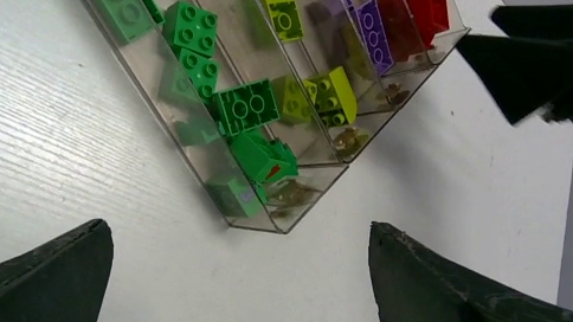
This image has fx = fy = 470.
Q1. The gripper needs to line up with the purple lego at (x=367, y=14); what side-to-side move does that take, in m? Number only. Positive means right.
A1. +0.100

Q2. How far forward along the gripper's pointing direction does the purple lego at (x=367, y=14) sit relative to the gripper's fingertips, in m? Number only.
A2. 0.282

